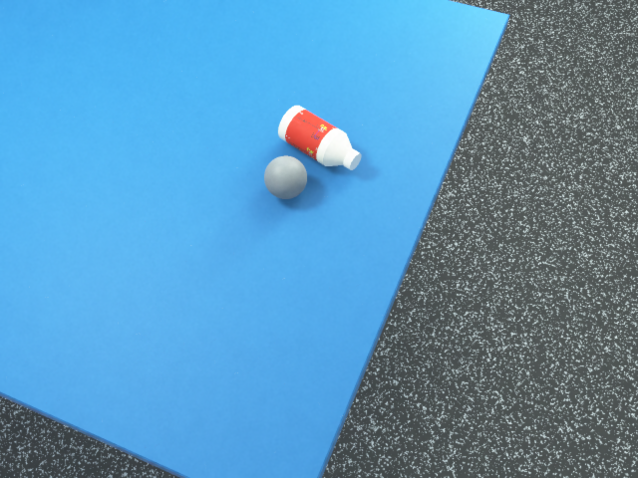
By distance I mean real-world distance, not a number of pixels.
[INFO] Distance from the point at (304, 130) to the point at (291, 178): 9cm
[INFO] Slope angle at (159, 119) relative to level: 0 deg
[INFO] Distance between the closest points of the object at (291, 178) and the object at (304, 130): 3cm
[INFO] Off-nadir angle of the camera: 31 deg
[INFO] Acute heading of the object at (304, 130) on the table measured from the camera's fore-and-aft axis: 46 deg
